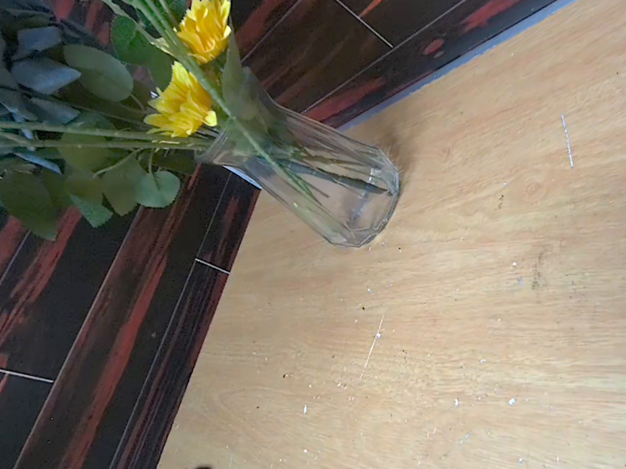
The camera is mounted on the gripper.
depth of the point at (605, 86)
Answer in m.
roughly 0.296 m
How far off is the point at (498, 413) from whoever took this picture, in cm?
roughly 27.2 cm
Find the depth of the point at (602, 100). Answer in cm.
roughly 29.4 cm
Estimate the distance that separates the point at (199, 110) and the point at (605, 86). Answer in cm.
roughly 32.1 cm
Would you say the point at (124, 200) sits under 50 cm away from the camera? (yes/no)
yes
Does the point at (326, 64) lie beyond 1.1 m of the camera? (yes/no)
no
